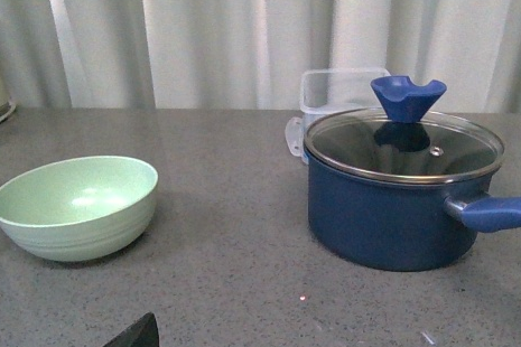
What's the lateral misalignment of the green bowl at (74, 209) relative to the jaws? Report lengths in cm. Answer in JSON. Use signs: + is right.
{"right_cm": -22.9}
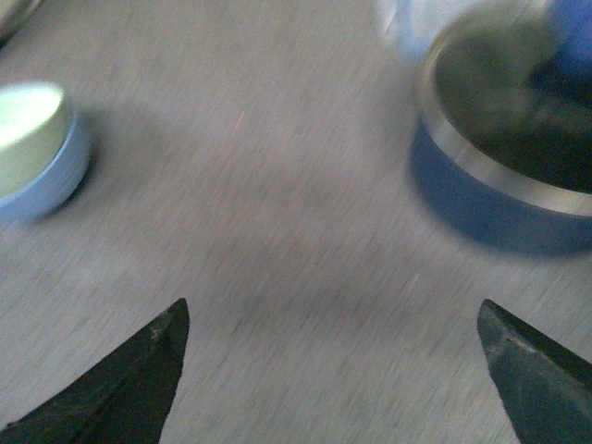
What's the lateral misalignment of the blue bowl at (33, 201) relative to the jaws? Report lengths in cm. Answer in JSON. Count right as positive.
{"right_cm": -21.8}
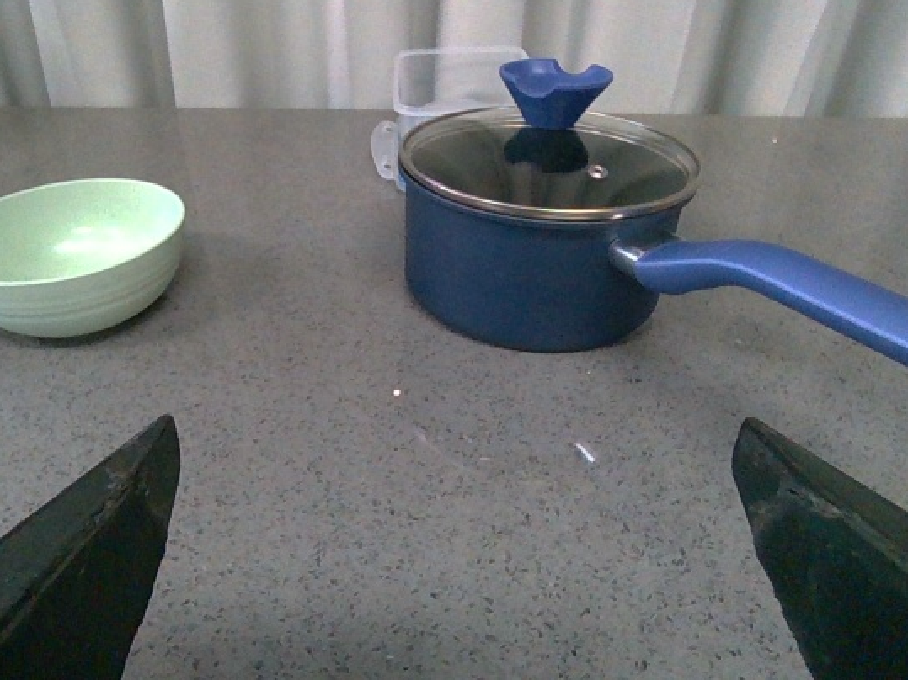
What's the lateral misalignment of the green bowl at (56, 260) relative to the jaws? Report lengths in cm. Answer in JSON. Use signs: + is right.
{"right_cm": -22.8}
